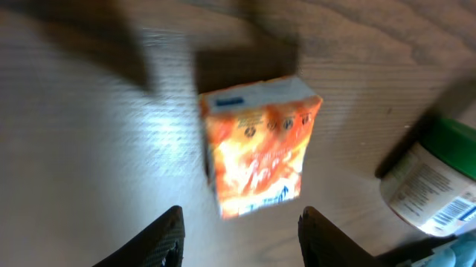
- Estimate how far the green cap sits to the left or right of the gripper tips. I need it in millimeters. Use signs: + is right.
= 159
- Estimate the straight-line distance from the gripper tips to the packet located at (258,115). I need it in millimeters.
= 42
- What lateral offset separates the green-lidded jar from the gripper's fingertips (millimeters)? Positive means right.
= 149
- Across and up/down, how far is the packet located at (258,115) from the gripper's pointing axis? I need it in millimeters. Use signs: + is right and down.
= (8, -36)
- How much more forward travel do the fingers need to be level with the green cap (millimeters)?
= 90
